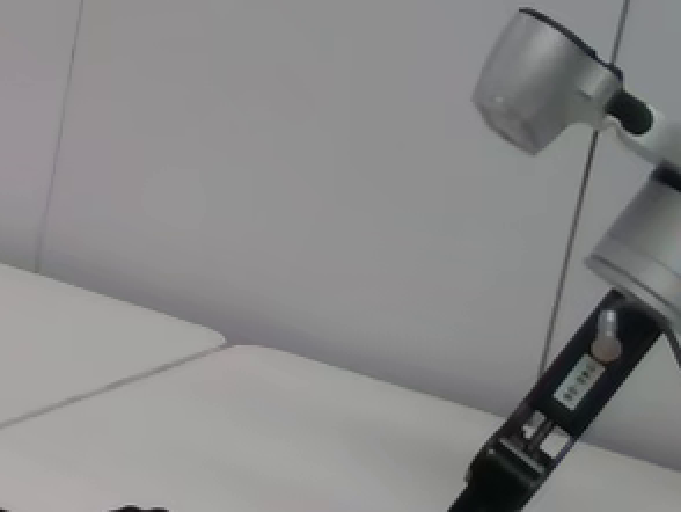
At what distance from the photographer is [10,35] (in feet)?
3.214

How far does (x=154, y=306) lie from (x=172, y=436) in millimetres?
260

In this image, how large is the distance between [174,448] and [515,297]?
0.268m

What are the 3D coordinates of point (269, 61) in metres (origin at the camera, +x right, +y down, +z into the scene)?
(-0.045, -0.127, 0.918)

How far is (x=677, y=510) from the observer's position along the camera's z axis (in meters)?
0.782

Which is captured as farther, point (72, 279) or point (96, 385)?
point (72, 279)

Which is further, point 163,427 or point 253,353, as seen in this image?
point 253,353

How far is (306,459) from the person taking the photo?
2.396 feet

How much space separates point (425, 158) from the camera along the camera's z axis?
890 millimetres

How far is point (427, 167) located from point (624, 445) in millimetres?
201

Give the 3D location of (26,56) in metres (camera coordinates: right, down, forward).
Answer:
(-0.221, -0.141, 0.978)

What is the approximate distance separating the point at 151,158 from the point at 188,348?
0.490 ft

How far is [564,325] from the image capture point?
0.873 metres

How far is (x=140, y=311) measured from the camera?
0.945m

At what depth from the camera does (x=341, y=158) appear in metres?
0.909

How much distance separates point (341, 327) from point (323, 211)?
0.076m

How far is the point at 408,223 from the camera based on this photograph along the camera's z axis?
0.899m

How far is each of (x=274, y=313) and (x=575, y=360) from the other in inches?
16.81

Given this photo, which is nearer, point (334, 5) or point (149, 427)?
point (149, 427)

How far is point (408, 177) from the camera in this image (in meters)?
0.895

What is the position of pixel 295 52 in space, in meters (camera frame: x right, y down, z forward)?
(-0.029, -0.132, 0.911)
